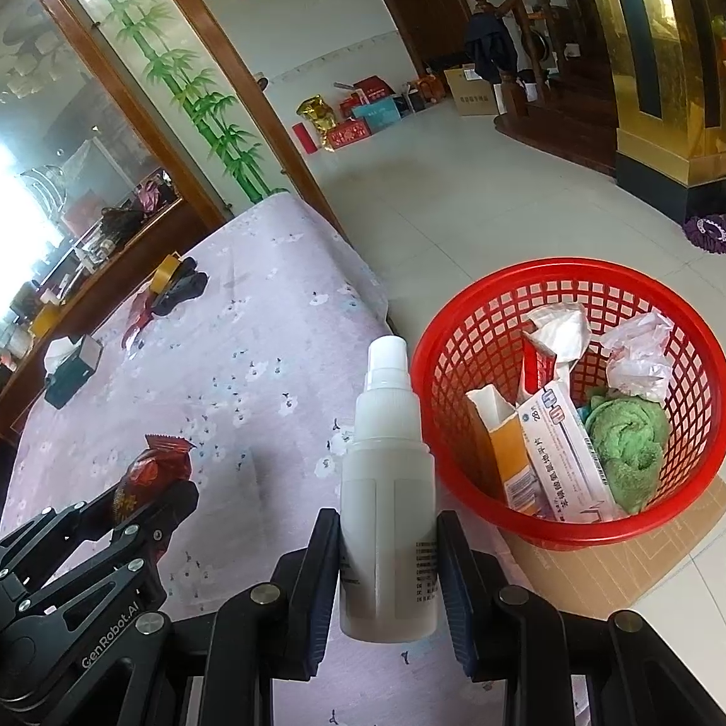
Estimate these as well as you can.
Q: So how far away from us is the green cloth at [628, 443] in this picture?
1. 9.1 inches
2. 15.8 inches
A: 1.
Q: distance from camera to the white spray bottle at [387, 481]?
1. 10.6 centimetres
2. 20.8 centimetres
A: 1.
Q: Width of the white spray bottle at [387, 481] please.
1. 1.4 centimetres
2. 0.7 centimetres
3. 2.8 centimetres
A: 3.
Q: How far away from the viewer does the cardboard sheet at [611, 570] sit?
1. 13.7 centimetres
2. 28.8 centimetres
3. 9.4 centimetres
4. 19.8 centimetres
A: 2.
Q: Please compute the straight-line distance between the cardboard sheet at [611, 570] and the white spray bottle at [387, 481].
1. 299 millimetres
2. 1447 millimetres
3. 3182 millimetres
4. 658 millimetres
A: 1.
